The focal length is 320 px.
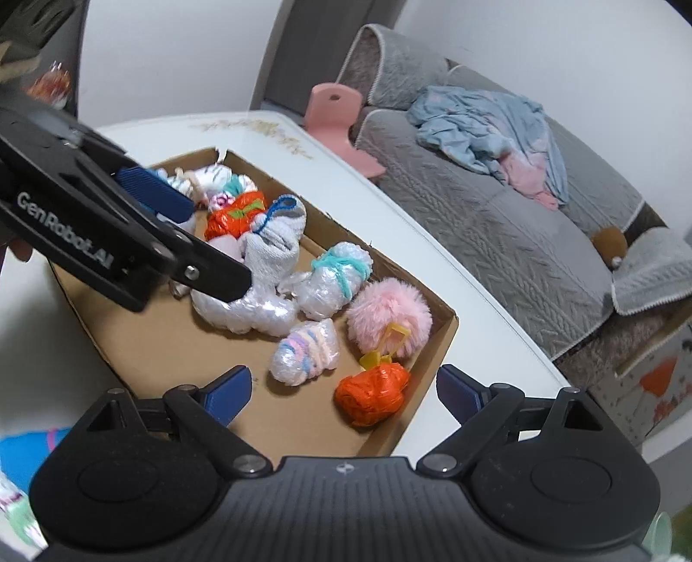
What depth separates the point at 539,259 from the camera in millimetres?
904

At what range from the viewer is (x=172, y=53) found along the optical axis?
89.8 cm

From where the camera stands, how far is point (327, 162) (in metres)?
0.51

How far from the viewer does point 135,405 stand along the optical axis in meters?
0.07

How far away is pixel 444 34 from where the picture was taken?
1396 millimetres

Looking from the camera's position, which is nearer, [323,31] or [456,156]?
[456,156]

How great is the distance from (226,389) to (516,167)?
4.359 feet

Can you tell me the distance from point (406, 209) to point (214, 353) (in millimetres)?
1089

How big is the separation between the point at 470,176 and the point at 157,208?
3.605 ft

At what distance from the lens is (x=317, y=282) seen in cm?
25.8

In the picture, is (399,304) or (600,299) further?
(600,299)

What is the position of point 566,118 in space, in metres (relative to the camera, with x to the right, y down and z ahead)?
(1.091, -0.822, 1.161)

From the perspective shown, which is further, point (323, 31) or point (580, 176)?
point (323, 31)

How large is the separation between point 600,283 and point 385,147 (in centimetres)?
94.6

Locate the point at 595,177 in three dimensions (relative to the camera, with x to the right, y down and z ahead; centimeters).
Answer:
(114.9, -49.3, 109.5)

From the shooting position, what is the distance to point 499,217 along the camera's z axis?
0.97 metres

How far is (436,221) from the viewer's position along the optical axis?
1129mm

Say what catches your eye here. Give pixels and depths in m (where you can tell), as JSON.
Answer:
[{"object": "shallow cardboard box", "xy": [437, 359]}, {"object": "pink fluffy ball", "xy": [389, 318], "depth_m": 0.233}]
